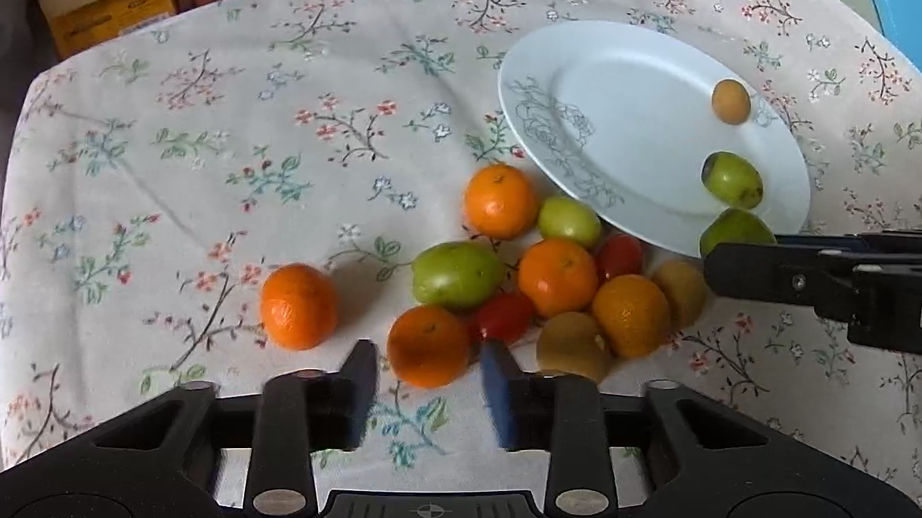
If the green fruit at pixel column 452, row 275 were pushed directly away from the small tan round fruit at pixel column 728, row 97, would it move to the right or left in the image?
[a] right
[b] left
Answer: [b] left
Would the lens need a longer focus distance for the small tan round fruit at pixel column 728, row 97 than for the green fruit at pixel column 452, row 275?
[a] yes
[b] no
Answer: [a] yes
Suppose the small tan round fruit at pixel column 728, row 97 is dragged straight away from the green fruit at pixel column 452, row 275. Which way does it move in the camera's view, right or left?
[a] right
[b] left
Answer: [a] right
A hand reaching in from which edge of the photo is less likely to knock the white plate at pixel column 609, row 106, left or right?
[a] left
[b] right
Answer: [a] left
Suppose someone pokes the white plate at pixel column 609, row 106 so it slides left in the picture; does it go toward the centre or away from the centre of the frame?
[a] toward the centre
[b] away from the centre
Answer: [a] toward the centre
